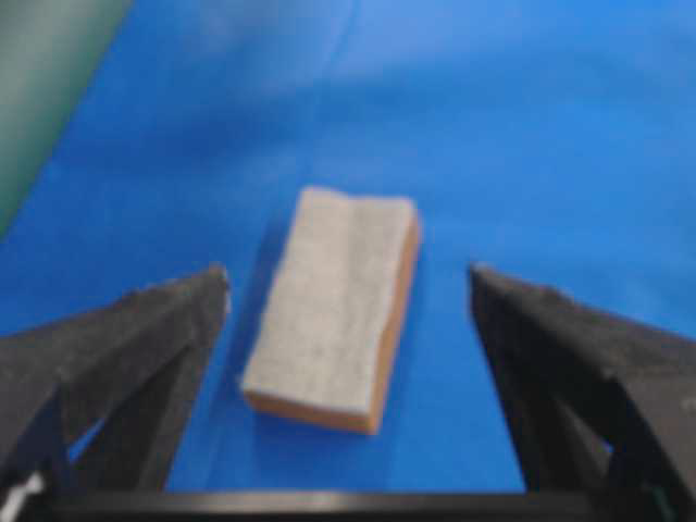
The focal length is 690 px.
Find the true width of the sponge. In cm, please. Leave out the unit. 6.2
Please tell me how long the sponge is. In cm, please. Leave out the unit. 10.0
